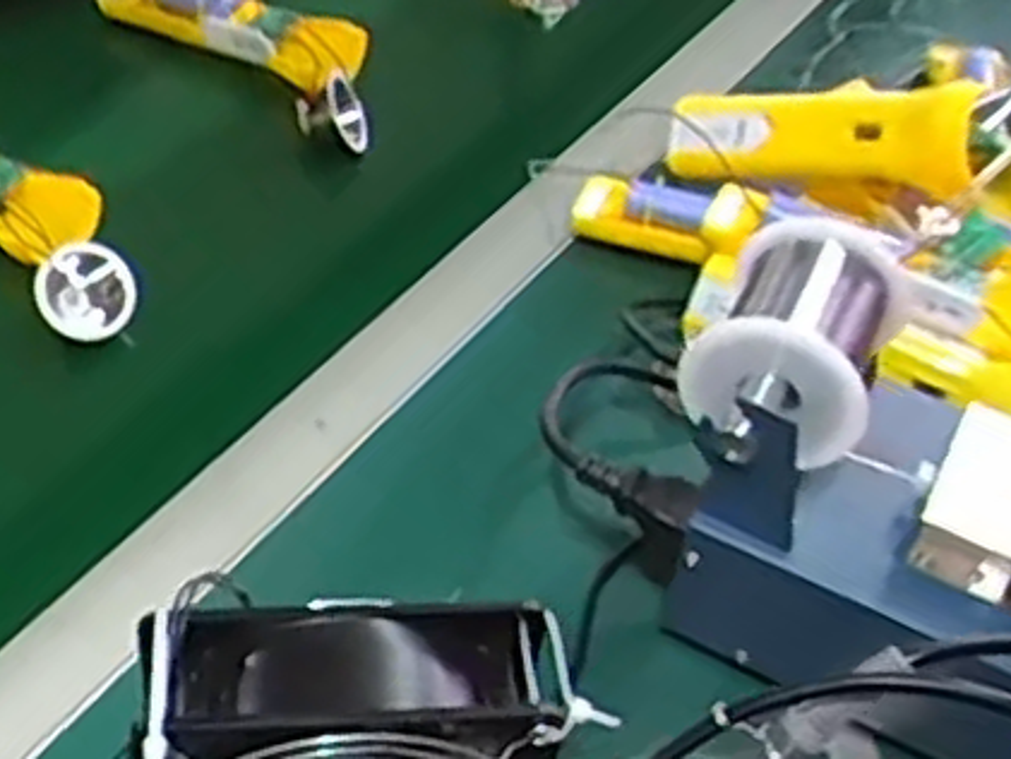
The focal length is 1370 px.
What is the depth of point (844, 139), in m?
0.669
